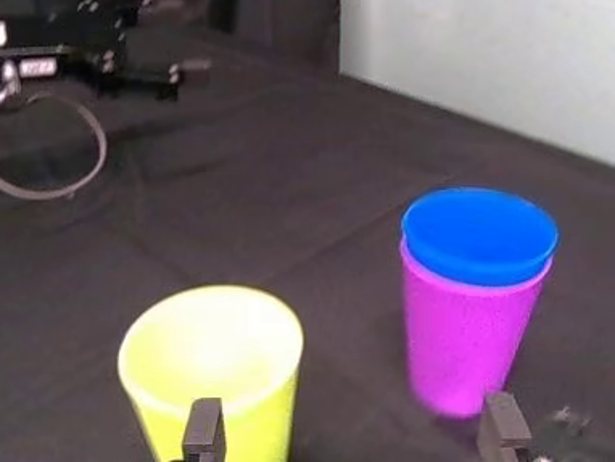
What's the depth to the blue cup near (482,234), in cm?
30.3 cm
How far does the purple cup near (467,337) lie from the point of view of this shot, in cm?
26.5 cm
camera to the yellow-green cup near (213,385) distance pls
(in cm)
25.8 cm
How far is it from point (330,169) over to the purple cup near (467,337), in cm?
27.5 cm
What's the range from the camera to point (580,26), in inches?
29.9 in
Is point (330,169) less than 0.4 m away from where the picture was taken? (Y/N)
N
